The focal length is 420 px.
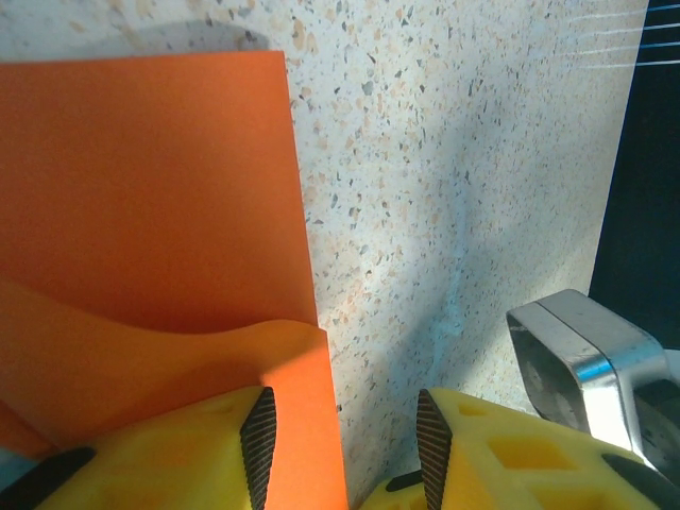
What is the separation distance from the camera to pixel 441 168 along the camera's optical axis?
0.145 meters

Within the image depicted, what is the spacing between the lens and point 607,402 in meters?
0.100

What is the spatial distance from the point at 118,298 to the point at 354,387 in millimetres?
84

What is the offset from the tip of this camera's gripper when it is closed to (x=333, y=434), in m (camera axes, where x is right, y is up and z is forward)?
(-0.003, -0.019, 0.030)

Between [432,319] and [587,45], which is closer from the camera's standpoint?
[432,319]

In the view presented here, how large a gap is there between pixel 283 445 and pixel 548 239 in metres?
0.254

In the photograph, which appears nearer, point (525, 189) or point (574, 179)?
point (525, 189)

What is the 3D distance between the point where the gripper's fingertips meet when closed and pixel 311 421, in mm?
23

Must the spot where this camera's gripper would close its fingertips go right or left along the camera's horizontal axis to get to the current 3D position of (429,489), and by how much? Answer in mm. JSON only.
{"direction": "right", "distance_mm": 17}

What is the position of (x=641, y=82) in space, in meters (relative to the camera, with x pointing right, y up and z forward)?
(0.339, 0.194, 0.461)

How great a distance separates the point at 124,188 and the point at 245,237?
0.98 inches

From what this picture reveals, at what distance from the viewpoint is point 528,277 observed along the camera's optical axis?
0.885ft

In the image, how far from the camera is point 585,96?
0.948ft

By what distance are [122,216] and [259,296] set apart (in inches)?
1.31

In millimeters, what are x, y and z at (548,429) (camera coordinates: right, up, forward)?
(35, -29, 68)

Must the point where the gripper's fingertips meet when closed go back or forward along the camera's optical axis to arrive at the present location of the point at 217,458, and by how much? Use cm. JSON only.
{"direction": "back", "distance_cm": 3.3}

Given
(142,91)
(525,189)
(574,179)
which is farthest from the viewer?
(574,179)

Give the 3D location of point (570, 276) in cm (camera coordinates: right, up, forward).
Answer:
(21.6, -2.1, 38.5)

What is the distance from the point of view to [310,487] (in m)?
0.119

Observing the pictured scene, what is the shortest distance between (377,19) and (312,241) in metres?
0.058

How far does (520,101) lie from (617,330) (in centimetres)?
12.4

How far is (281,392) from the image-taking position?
98mm

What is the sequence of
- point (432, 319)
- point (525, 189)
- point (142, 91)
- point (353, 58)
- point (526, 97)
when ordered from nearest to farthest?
1. point (142, 91)
2. point (353, 58)
3. point (432, 319)
4. point (526, 97)
5. point (525, 189)

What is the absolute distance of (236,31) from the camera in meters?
0.074

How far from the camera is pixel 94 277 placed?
6.2 centimetres

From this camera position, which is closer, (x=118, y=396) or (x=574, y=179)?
(x=118, y=396)

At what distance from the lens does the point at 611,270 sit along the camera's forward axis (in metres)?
0.530
